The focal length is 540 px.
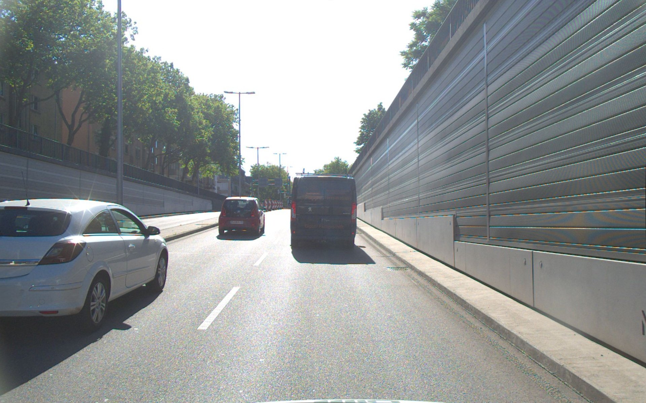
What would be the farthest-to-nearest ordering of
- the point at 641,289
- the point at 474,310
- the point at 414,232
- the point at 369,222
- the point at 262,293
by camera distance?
1. the point at 369,222
2. the point at 414,232
3. the point at 262,293
4. the point at 474,310
5. the point at 641,289

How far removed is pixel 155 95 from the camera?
2214 inches

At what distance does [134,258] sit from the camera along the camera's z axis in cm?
715

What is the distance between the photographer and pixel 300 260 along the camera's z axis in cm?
1357

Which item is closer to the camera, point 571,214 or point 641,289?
point 641,289

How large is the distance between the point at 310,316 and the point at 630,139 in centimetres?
426

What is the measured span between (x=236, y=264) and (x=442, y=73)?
20.5 ft

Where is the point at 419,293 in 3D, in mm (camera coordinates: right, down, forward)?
(1534, 1523, 9144)

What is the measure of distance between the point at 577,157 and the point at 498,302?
2433 millimetres

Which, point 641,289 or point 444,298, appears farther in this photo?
point 444,298

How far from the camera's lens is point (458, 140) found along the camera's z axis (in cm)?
1090

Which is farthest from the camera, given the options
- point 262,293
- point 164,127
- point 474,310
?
point 164,127

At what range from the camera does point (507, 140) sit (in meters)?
8.12

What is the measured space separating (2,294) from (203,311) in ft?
9.48

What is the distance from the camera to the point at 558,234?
641cm

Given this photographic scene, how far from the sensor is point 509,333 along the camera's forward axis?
6.23 meters

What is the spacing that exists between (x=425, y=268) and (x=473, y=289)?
2.77 metres

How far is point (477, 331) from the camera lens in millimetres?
6369

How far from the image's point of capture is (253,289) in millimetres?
9232

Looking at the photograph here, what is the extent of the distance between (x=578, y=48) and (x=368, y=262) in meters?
8.33

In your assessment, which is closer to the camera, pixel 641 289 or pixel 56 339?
pixel 641 289

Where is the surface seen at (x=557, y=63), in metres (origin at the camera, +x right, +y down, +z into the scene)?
(2.73, -1.53, 6.48)

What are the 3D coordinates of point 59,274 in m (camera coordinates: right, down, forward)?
(-2.60, 0.70, 5.25)
